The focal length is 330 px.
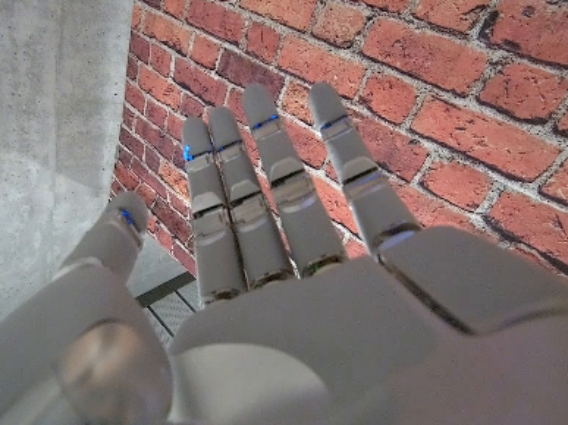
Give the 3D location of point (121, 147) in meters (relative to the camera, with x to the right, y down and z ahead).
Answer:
(-0.557, -0.206, 1.035)

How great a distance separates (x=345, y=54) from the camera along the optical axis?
1.968ft

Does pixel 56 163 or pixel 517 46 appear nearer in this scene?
pixel 517 46

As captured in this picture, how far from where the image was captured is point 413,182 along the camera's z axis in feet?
1.946

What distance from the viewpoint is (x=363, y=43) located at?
22.90 inches

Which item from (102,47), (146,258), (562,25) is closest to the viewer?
(562,25)

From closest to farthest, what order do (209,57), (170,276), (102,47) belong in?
1. (209,57)
2. (102,47)
3. (170,276)

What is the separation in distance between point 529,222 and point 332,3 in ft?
1.439

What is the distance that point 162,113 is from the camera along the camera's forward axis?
2.909ft

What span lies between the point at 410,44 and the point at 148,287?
1647 millimetres

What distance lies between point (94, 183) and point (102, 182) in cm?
2.8

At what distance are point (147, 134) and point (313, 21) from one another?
1.908 ft

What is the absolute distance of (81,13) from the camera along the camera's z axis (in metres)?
0.805

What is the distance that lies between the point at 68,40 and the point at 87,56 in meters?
0.065

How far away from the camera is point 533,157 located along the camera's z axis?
51.2cm

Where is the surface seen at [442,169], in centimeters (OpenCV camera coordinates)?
(24.3, -6.4, 56.7)

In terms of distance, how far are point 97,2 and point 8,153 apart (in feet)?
1.550

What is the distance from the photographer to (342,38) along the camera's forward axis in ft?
1.955

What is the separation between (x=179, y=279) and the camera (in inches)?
74.45

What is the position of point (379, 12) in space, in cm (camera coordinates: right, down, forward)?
(14.9, -29.9, 56.0)

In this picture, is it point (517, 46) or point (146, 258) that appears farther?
point (146, 258)

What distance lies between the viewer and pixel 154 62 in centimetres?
85.4

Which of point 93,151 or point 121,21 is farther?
point 93,151
